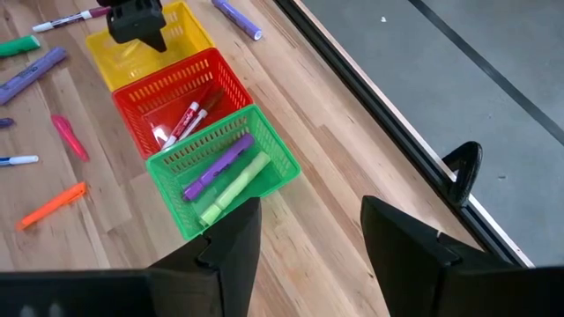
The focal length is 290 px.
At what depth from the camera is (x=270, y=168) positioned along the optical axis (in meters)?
0.391

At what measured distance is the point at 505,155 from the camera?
4.541 feet

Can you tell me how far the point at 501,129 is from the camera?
4.730 feet

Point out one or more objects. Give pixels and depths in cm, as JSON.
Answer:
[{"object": "purple marker", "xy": [216, 167], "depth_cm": 37.4}, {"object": "green basket", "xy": [263, 167], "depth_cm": 39.3}]

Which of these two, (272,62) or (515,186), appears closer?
(272,62)

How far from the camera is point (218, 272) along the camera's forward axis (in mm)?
58

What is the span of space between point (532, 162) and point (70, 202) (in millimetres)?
1793

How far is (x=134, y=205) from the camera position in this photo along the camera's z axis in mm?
370

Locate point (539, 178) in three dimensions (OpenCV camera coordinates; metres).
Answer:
(1.206, 0.096, 1.345)

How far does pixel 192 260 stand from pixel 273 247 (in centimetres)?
31.1

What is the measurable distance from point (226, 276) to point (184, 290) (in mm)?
20

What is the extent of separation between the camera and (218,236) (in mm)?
72

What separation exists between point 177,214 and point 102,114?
8.74 inches

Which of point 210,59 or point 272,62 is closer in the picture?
point 210,59

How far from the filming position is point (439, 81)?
60.73 inches

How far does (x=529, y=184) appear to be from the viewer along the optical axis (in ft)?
4.365

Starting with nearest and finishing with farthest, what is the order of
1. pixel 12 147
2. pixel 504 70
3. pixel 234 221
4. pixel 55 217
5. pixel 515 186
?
pixel 234 221, pixel 55 217, pixel 12 147, pixel 515 186, pixel 504 70

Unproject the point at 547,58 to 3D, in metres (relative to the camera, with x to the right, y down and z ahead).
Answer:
(1.518, -0.581, 1.646)
